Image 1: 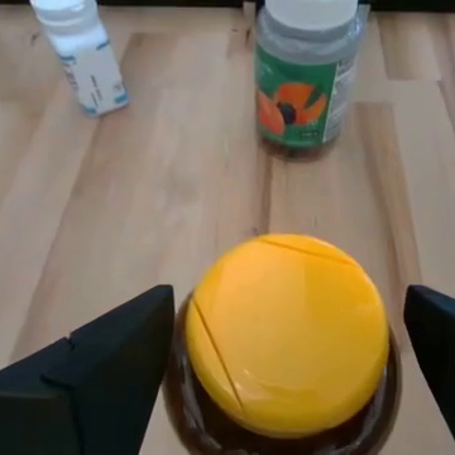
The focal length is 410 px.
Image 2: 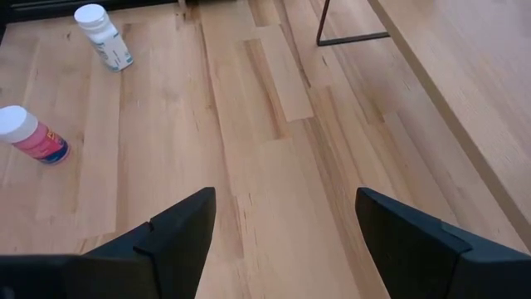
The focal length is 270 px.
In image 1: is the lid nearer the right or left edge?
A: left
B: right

B

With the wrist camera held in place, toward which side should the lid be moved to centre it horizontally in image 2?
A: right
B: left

A

